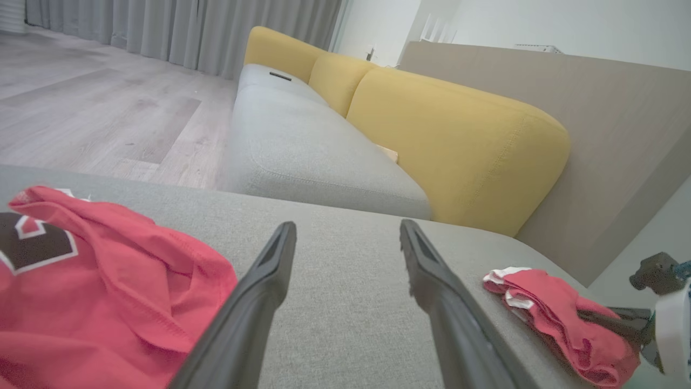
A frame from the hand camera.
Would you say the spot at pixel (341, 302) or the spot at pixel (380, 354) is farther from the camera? the spot at pixel (341, 302)
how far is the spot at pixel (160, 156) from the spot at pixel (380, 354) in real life 124.4 centimetres
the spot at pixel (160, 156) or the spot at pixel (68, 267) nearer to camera the spot at pixel (68, 267)
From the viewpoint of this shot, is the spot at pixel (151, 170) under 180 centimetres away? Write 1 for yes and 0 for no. 1
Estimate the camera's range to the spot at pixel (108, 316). 15.8 centimetres
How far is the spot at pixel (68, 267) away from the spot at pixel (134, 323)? 5.7 centimetres
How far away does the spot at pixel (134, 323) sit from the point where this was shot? 15.7 centimetres
